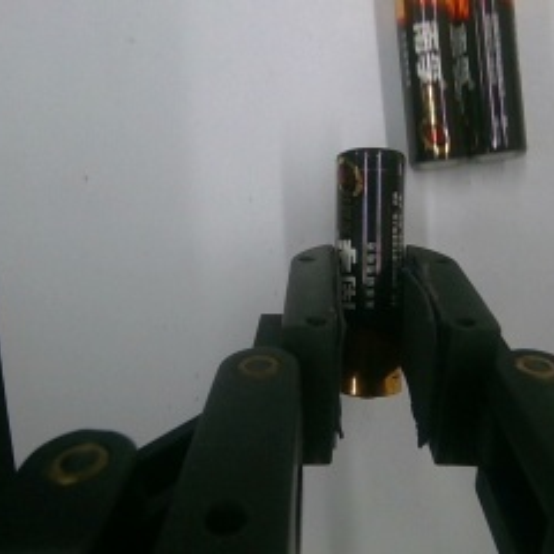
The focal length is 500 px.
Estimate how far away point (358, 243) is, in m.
0.10
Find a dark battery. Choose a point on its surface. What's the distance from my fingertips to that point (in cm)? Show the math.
Where the fingertips would meet: at (368, 306), depth ≈ 11.2 cm
Dark battery: at (432, 121), depth ≈ 11.7 cm
Forward = object depth - fingertip depth = 11.7 - 11.2 = 0.5 cm
Right of the fingertips ≈ 1.5 cm
Down from the fingertips ≈ -4.3 cm
Distance = √(forward² + right² + down²) = √(0.5² + 1.5² + (-4.3)²) = 4.6 cm
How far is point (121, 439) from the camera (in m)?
0.06
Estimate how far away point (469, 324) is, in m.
0.08
